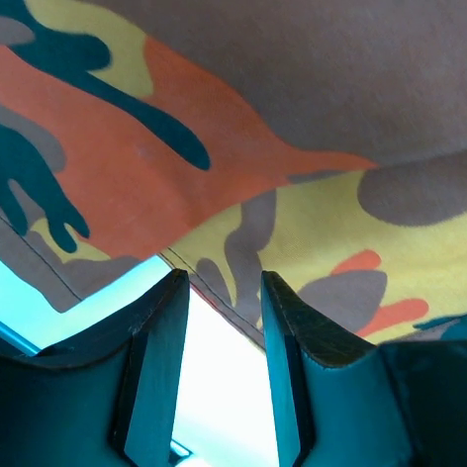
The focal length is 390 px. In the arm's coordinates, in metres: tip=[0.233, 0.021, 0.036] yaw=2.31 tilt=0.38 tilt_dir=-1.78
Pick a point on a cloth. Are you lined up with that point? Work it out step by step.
Cloth: at (350, 142)
Spot straight below the gripper: (235, 245)
Error right in the image ~ 0.041 m
Error up in the image ~ 0.051 m
Image right, in the arm's axes = (cos(yaw), sin(yaw)) = (cos(2.31), sin(2.31)) = (-0.674, 0.739)
Image up, in the arm's axes = (-sin(yaw), cos(yaw)) = (-0.739, -0.674)
Move = error right * image right + error up * image up = 0.041 * (-0.674, 0.739) + 0.051 * (-0.739, -0.674) = (-0.065, -0.004) m
Goal = tip + move = (0.233, 0.021) + (-0.065, -0.004) = (0.168, 0.017) m
Length of the move = sqrt((-0.065)**2 + (-0.004)**2) = 0.065 m
Lined up (within 0.02 m)? 0.065 >= 0.02, so no
